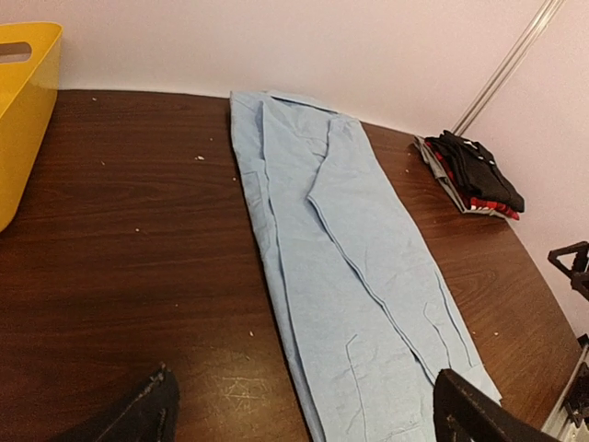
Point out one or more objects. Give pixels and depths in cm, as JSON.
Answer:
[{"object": "black shirt", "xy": [474, 166], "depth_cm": 60.7}]

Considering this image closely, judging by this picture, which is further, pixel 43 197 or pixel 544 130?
pixel 544 130

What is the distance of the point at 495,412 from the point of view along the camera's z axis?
2.39 inches

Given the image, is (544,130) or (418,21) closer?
(418,21)

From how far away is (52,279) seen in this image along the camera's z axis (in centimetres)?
21.2

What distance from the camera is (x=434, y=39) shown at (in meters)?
0.572

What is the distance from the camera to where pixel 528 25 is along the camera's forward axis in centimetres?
57.9

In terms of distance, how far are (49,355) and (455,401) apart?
0.886 ft

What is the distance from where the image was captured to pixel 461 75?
0.684 metres

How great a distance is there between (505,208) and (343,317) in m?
0.563

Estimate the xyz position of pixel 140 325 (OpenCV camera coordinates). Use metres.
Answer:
(-0.136, 0.080, 0.228)

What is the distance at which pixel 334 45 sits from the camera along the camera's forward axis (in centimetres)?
52.7

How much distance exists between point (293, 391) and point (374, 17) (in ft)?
2.061

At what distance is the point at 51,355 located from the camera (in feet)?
0.579

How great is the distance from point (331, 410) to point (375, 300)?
138 mm

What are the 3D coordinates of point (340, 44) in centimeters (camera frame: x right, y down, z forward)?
(7.4, -36.2, 52.9)

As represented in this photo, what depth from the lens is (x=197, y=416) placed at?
20.2cm

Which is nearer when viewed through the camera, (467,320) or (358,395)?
(358,395)
